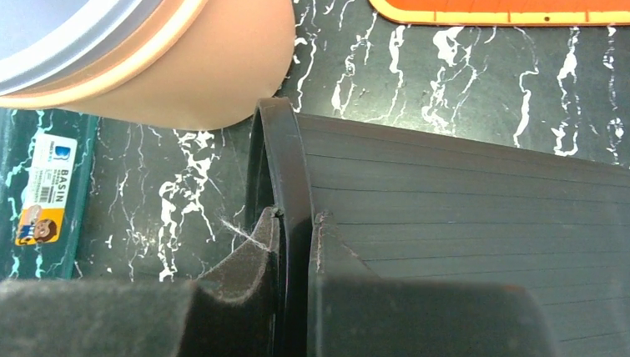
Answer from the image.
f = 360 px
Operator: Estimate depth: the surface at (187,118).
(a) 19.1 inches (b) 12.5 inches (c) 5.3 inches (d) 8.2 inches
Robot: (b) 12.5 inches
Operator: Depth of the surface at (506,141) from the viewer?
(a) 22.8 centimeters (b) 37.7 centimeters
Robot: (b) 37.7 centimeters
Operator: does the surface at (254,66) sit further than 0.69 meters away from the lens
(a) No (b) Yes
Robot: (a) No
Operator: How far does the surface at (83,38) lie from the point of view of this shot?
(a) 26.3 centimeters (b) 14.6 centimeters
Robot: (b) 14.6 centimeters
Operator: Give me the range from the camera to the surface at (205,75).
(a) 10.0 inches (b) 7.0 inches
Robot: (a) 10.0 inches
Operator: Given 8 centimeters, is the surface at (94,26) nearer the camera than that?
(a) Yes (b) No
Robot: (b) No
